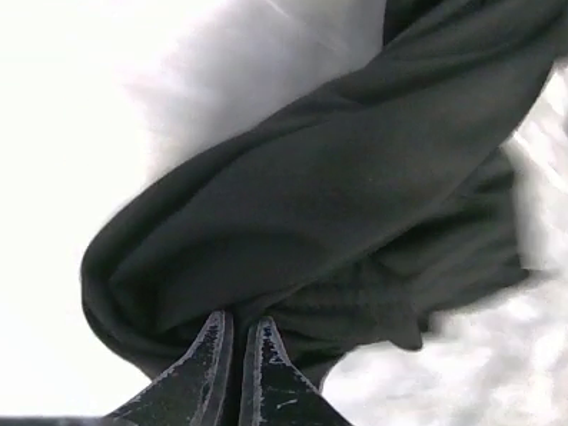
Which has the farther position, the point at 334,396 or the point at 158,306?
the point at 334,396

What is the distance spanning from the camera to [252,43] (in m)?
0.232

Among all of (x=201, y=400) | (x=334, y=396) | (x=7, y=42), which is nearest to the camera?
(x=201, y=400)

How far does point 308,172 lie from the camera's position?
0.175m

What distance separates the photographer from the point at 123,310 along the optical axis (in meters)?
0.162

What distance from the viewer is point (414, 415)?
0.269m

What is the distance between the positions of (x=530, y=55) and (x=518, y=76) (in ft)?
0.041

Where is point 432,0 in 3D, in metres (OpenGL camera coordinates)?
(0.059, 0.084, -0.231)

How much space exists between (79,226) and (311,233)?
0.109 m

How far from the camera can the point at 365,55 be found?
23.9 centimetres

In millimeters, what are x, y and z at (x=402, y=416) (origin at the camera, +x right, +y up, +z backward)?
(58, -100, -268)

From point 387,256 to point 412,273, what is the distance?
1.6cm

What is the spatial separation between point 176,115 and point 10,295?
10.1 cm

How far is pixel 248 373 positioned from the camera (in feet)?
0.322

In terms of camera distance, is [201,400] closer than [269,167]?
Yes

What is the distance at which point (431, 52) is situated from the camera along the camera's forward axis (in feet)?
0.651

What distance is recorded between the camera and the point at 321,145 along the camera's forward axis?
17.8cm

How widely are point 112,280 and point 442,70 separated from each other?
0.128 meters

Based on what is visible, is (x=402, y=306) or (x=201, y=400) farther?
(x=402, y=306)

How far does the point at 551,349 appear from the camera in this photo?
10.89 inches

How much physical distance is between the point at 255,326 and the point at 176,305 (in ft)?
0.121

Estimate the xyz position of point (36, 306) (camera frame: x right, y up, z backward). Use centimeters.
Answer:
(-10.4, -3.9, -22.8)

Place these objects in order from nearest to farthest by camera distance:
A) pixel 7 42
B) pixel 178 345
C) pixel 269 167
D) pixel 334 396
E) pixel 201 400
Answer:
pixel 201 400
pixel 178 345
pixel 269 167
pixel 7 42
pixel 334 396
